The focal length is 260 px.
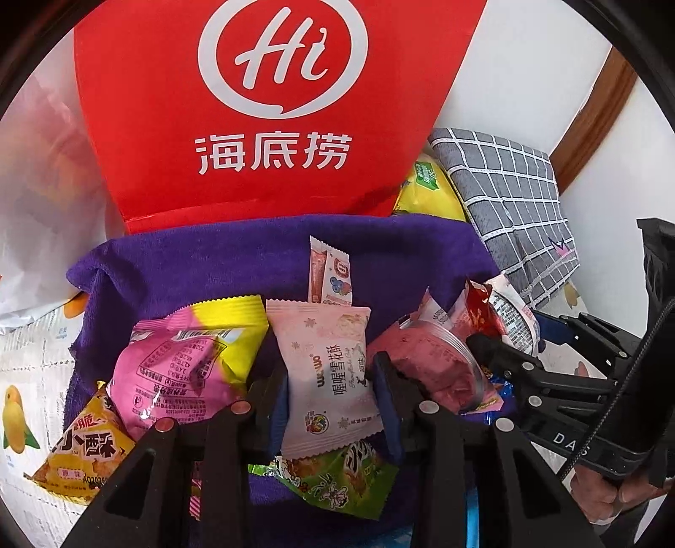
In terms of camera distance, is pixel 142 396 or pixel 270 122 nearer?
pixel 142 396

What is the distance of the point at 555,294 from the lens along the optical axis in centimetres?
22.9

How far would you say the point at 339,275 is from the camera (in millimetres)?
170

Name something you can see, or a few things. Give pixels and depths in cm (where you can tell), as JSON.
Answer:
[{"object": "green packet", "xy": [337, 481]}, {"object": "purple towel", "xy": [220, 269], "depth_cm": 17.7}, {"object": "pink packet", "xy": [327, 374], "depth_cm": 10.3}, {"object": "red bag", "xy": [270, 110], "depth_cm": 11.2}, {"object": "yellow triangular pack", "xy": [82, 455]}]

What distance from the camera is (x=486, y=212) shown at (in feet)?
0.727

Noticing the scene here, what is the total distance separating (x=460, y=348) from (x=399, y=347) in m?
0.036

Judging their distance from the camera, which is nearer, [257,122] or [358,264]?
[257,122]

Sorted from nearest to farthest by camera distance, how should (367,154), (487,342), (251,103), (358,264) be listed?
1. (251,103)
2. (487,342)
3. (367,154)
4. (358,264)

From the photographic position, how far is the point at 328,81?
10.4cm

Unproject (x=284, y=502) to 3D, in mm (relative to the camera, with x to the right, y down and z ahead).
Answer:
(-29, 123, 114)

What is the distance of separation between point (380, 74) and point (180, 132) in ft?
0.377

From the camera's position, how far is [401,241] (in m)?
0.217

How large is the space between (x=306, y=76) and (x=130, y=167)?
0.113 metres

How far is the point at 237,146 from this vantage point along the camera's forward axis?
0.126 m

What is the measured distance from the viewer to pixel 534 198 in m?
0.297

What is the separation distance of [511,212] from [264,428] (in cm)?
33.6

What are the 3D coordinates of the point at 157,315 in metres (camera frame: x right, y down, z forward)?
(-0.125, 0.016, 0.155)

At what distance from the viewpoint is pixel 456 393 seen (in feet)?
0.419
